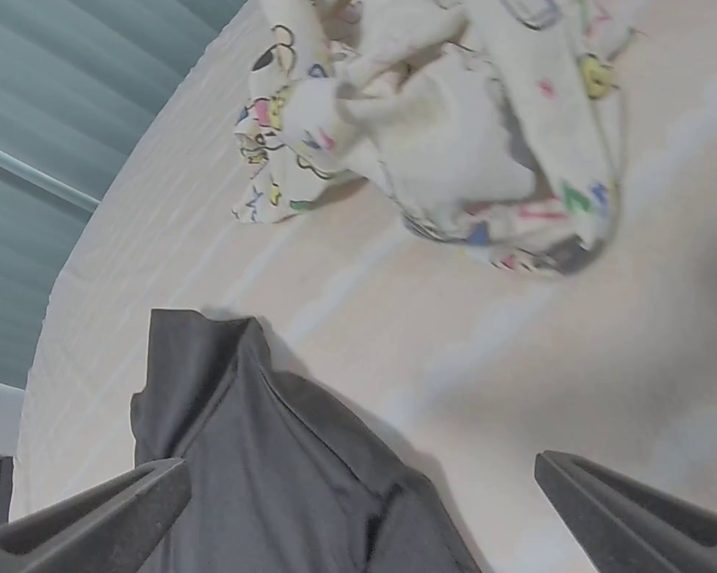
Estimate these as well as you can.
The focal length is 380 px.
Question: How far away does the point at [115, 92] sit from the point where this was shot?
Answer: about 1129 millimeters

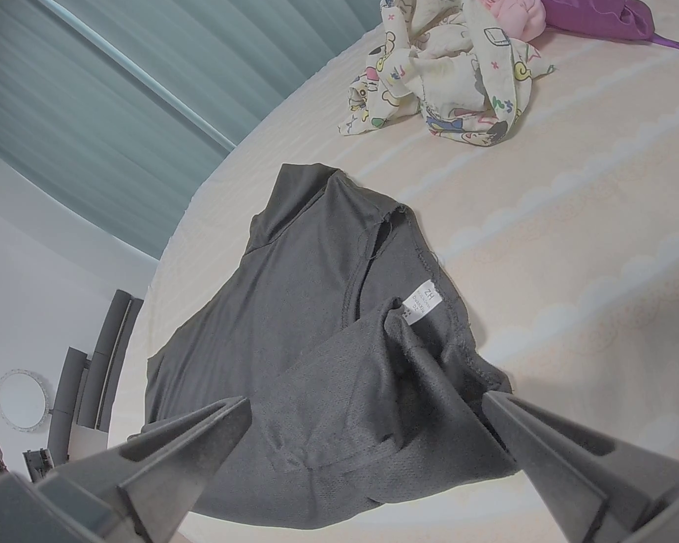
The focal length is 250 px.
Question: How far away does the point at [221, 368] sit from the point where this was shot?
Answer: about 286 millimeters

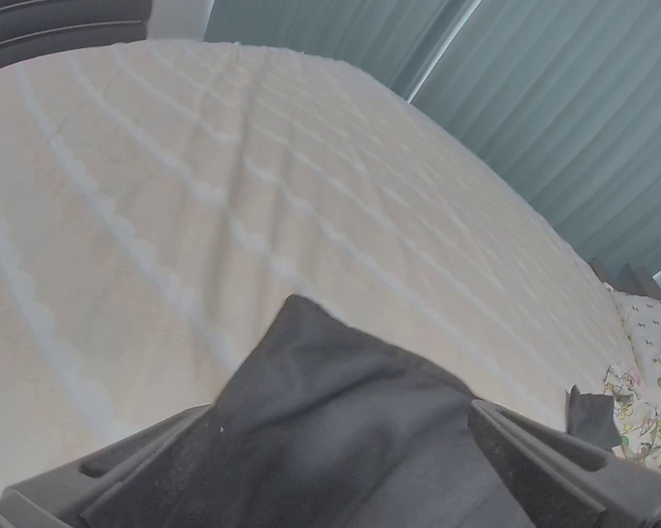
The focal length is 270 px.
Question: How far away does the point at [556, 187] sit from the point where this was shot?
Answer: about 1151 millimeters

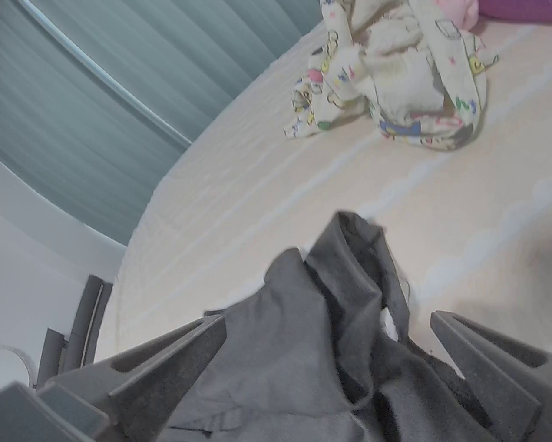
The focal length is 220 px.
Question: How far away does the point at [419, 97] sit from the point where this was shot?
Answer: about 134 millimeters

